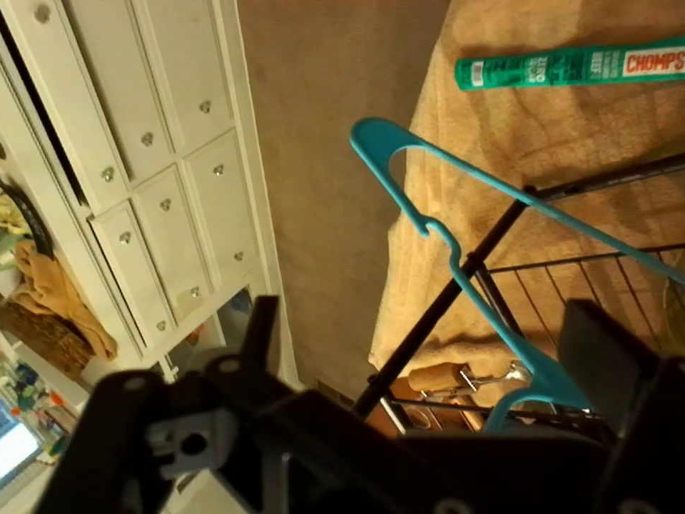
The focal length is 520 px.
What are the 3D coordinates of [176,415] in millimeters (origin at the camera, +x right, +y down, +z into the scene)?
(-35, 33, 108)

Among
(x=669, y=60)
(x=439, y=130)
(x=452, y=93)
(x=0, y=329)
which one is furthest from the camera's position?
(x=0, y=329)

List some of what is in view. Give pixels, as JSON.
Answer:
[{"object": "blue hanger", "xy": [520, 345]}]

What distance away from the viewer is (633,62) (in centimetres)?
44.1

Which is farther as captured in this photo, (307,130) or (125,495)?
(307,130)

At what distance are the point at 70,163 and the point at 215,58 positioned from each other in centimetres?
60.4

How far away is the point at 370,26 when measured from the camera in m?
1.438

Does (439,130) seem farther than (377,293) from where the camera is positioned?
No

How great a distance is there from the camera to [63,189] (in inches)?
57.01

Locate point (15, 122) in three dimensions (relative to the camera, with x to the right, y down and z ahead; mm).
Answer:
(-821, -338, 1281)

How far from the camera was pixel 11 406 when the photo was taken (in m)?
1.951

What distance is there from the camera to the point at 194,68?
5.432ft

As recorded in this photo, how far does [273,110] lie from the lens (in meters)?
1.850

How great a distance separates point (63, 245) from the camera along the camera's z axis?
59.65 inches

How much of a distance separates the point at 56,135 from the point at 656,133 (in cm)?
136.6

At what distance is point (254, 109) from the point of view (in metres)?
1.906

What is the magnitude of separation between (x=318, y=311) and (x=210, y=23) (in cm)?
130.4

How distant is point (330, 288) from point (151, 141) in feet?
3.222
